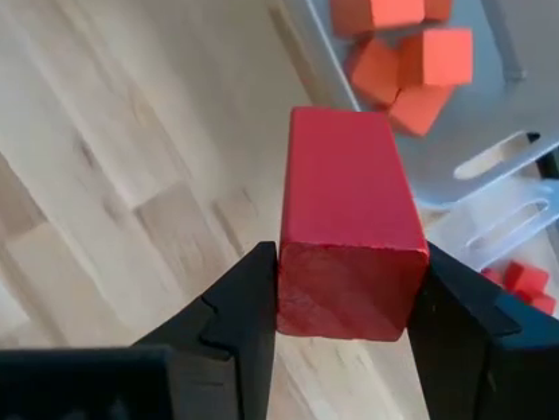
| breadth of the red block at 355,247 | 1.1 in |
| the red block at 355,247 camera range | 3.3 in |
